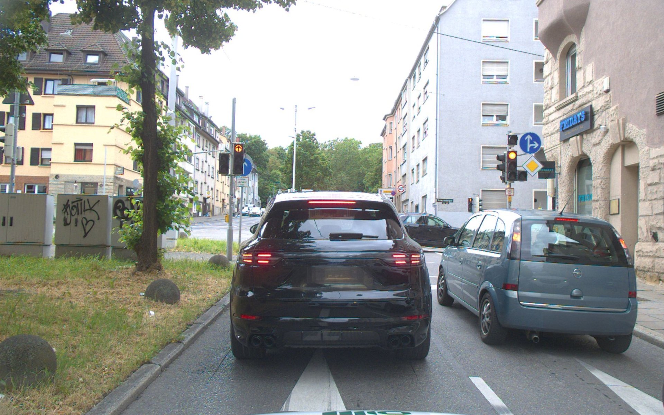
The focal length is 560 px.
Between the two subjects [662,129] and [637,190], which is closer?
[662,129]

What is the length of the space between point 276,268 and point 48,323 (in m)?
2.68

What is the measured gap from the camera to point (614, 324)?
6116 millimetres

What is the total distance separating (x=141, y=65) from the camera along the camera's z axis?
948cm

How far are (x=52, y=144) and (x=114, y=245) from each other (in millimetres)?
38945

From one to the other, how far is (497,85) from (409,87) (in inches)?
593

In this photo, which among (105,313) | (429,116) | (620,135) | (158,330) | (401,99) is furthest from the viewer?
(401,99)

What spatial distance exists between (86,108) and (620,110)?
142 feet

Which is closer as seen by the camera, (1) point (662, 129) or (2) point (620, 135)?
(1) point (662, 129)

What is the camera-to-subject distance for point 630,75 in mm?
13070

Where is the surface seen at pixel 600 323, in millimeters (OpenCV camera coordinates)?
(2893, 1254, 6129)

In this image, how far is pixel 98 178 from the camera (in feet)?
151

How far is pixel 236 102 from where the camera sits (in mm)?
15648

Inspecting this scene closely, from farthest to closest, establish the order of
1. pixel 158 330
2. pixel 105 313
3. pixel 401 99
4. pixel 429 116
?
pixel 401 99 > pixel 429 116 > pixel 105 313 > pixel 158 330

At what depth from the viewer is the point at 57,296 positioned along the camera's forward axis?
735 centimetres

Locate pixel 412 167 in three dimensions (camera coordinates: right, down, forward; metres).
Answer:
(6.55, -3.06, 48.84)

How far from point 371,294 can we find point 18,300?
14.4 ft

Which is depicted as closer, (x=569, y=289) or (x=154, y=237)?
(x=569, y=289)

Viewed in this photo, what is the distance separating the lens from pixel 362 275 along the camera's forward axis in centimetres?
486

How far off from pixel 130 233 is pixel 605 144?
1150cm

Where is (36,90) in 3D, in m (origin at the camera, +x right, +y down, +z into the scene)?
(-5.47, -1.97, 10.16)

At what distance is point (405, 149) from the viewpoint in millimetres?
54314

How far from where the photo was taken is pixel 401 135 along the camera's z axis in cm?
5782
